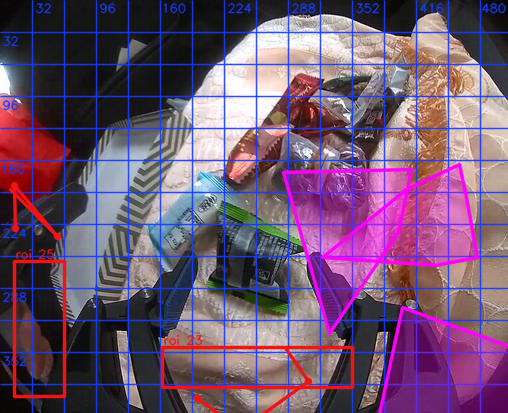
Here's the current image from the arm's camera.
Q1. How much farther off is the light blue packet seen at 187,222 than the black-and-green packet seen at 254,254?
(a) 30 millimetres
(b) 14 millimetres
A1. a

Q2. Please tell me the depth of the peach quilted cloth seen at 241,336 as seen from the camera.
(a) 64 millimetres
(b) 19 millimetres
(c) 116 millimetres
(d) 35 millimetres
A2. c

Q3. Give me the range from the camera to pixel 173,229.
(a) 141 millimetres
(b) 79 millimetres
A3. a

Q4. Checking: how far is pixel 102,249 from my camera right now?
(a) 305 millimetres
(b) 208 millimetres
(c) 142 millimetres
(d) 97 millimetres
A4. b

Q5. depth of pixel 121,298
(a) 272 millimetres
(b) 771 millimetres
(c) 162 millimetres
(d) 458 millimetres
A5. c

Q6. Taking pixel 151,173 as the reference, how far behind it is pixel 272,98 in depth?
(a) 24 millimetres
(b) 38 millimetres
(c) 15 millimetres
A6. b

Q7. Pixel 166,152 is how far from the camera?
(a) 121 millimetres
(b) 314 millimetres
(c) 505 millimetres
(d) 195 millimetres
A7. d

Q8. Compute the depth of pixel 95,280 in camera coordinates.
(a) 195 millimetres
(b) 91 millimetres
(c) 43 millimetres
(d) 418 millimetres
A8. a

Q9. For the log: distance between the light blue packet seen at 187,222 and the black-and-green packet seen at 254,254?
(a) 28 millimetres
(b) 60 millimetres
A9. b

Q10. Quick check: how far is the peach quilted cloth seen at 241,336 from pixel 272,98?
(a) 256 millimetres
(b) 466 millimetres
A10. a

